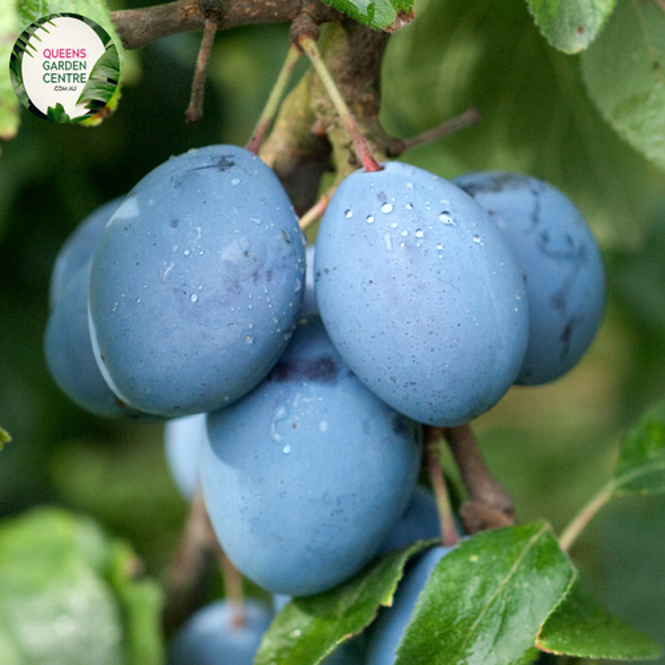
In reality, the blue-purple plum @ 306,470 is 4 centimetres wide.
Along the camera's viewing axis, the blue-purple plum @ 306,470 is 19 centimetres out.
